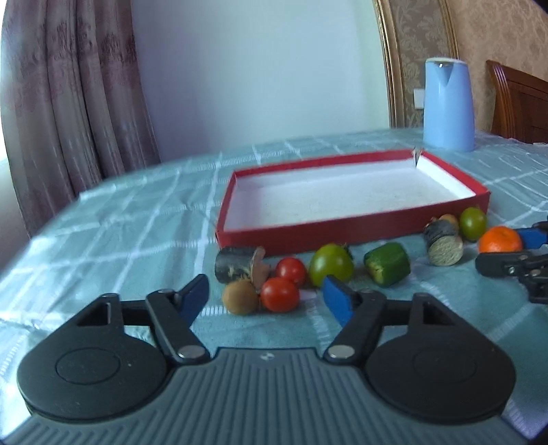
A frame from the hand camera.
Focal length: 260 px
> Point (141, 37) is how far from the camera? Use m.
1.006 meters
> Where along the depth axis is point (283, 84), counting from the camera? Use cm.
109.1 centimeters
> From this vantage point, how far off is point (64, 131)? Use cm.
67.0 centimeters
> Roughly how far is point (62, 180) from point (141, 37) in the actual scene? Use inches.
35.4 inches
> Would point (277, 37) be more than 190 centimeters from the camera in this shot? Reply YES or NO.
NO
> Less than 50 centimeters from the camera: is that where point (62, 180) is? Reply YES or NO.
NO
